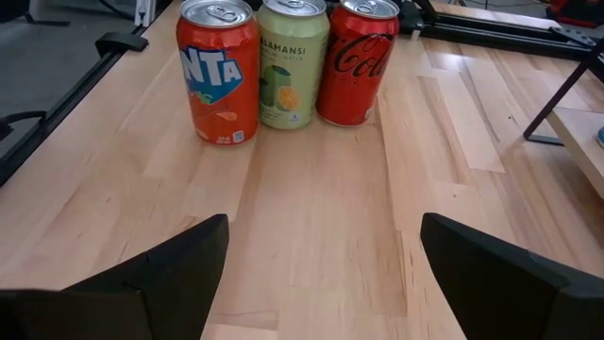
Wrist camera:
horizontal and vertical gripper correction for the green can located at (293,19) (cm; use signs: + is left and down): [+2, -9]
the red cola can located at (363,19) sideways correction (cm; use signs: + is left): -4
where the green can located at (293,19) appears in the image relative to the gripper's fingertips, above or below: above
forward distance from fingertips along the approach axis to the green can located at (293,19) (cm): 18
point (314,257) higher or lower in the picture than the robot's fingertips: lower
